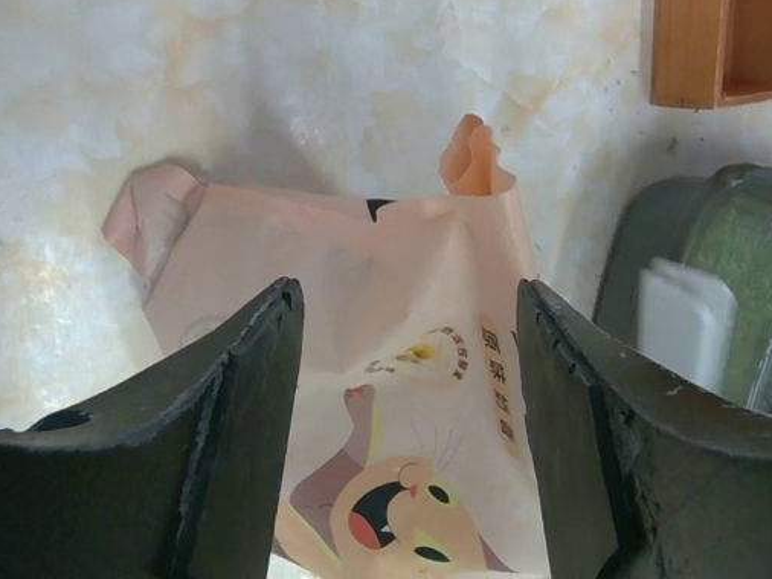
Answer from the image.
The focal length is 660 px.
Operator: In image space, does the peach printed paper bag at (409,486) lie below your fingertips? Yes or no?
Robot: yes
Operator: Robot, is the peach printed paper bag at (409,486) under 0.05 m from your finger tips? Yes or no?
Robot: no
